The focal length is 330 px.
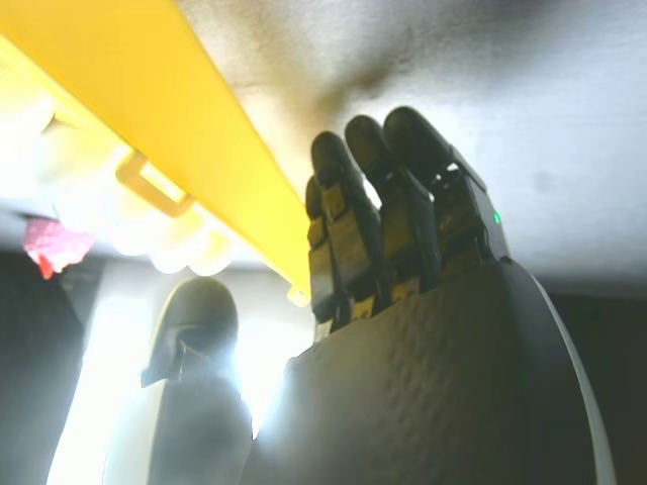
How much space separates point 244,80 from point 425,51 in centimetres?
7.6

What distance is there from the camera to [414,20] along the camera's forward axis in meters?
0.110

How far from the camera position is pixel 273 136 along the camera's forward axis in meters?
0.176

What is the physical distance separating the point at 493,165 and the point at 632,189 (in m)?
0.085

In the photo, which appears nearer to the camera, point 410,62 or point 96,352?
point 410,62

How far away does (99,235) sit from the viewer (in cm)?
41.3

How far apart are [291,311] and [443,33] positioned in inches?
14.79

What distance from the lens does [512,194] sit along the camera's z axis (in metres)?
0.207

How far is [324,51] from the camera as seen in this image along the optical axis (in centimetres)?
12.5

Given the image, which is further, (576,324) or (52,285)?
(52,285)

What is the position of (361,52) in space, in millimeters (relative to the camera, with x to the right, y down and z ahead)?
(7, -76, 124)

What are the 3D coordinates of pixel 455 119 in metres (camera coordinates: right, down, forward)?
(0.052, -0.061, 0.151)

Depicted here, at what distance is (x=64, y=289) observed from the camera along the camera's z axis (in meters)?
0.622

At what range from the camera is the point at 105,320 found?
1.648ft

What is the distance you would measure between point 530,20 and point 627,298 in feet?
1.411

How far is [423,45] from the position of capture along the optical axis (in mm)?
118

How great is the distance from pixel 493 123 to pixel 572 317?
0.369m

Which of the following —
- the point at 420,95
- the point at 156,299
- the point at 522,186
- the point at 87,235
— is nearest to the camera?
the point at 420,95

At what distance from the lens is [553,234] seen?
9.99 inches

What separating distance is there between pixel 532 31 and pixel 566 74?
0.026m

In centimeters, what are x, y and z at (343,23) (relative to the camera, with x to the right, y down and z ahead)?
(0.0, -8.0, 11.4)

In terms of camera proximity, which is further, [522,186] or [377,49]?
[522,186]

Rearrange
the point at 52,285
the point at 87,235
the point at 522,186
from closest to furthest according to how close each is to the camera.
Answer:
the point at 522,186 < the point at 87,235 < the point at 52,285
